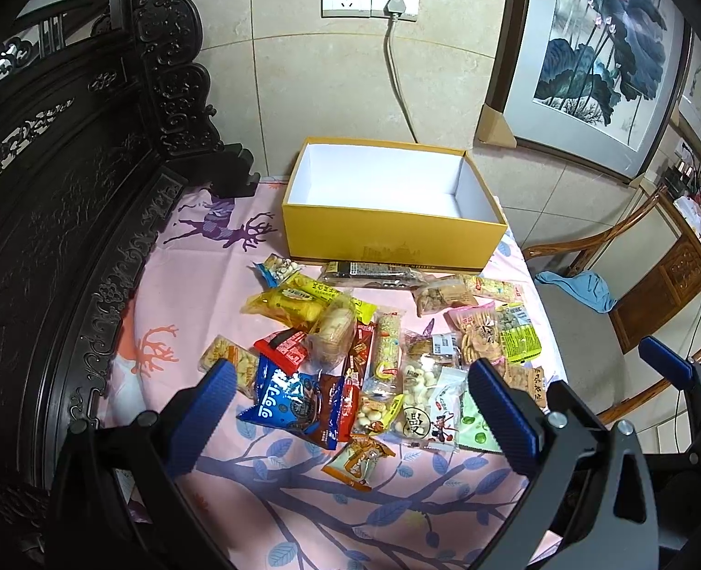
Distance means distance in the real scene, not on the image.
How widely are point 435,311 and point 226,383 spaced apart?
364 millimetres

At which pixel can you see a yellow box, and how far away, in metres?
(388, 235), 0.394 metres

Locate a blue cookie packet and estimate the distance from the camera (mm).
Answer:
[286,400], 308 mm

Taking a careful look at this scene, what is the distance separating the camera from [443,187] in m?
0.576

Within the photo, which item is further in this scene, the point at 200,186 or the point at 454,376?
the point at 200,186

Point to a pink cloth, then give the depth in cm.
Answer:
(204, 281), 43.0 cm

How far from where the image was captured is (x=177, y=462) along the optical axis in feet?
0.201

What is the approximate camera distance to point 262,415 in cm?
28.9

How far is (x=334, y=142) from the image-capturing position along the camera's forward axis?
0.503m

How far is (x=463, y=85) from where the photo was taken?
0.447 meters

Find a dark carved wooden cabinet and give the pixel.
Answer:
(52, 216)

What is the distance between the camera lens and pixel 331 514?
246mm

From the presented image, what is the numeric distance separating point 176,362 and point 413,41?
2.231 feet

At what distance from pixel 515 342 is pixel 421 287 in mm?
173

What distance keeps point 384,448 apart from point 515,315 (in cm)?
29.5

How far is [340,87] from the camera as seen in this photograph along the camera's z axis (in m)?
0.461

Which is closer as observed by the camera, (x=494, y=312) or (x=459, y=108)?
(x=494, y=312)

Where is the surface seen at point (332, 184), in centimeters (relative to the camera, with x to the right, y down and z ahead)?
(-4.0, -21.7, 58.8)

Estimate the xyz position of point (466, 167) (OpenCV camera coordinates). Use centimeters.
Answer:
(23.2, -23.4, 50.1)

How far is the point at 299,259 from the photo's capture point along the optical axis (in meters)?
0.449

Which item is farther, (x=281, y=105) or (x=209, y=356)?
(x=281, y=105)
